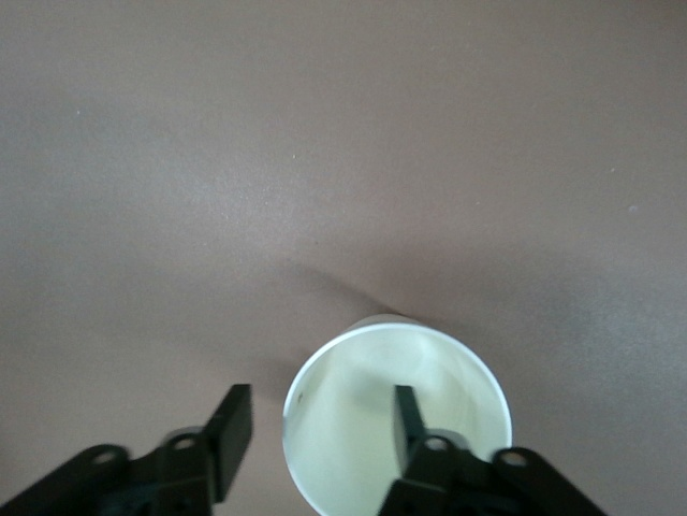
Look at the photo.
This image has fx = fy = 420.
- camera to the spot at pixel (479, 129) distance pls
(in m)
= 0.216
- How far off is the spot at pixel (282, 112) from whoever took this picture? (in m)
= 0.221
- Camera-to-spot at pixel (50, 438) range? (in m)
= 0.237
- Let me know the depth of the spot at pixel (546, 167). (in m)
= 0.215
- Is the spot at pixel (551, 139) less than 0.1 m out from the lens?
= No.
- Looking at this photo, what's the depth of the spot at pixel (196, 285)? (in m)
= 0.228
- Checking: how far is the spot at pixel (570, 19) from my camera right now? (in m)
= 0.211
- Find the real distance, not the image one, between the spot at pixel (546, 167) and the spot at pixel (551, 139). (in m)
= 0.015
